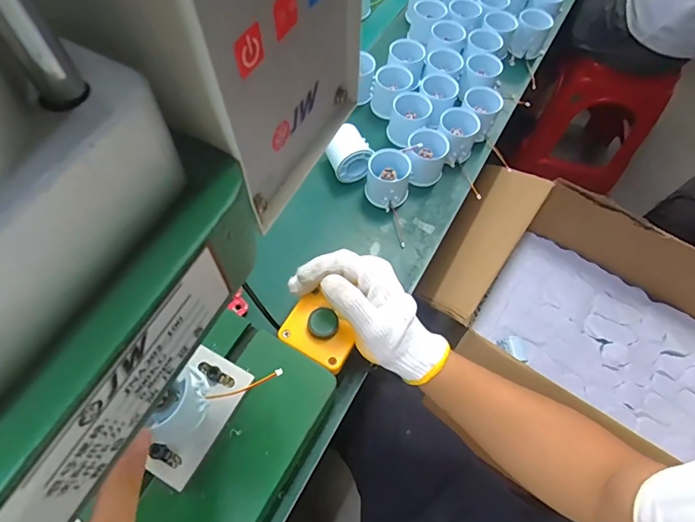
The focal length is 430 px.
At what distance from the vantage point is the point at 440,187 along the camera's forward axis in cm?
57.1

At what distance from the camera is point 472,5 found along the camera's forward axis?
697 mm

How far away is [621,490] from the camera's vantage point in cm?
40.5

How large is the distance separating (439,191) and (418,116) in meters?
0.113

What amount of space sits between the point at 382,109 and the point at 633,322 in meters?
0.834

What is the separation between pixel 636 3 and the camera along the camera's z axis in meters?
1.085

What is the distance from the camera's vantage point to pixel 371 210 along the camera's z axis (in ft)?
1.793

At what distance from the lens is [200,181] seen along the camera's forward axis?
0.398 ft

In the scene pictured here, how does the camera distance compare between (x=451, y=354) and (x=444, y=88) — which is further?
(x=444, y=88)

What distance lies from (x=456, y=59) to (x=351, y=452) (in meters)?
0.587

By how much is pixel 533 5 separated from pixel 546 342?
68.0 centimetres

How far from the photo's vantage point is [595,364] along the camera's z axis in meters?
0.959

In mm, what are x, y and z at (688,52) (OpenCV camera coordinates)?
(1007, -614, 1262)

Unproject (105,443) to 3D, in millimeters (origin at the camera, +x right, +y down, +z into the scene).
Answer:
(-64, 48, 114)

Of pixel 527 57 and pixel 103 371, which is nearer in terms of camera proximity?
pixel 103 371

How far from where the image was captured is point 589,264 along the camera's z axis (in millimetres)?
1098

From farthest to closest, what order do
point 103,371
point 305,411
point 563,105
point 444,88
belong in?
point 563,105, point 444,88, point 305,411, point 103,371

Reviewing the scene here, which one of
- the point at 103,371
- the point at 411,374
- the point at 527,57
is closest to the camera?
the point at 103,371

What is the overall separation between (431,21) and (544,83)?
0.875m

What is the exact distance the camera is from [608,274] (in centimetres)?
108.9

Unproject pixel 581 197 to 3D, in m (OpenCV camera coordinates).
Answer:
(0.531, -0.145, 0.972)

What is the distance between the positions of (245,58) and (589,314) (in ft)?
3.629

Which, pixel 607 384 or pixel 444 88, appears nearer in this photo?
pixel 444 88
